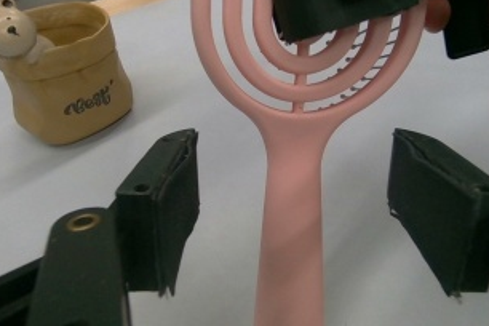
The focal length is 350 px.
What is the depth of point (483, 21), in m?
0.143
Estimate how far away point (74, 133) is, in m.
0.252
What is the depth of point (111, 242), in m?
0.064
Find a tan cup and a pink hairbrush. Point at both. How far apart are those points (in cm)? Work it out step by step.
Tan cup: pixel (69, 90), depth ≈ 23.2 cm
Pink hairbrush: pixel (296, 128), depth ≈ 12.1 cm
Difference across the image ≈ 14.3 cm
Depth difference = 23.2 − 12.1 = 11.1 cm
Straight-line distance = √(difference across the image² + depth difference²) = √(14.3² + 11.1²) = 18.1 cm
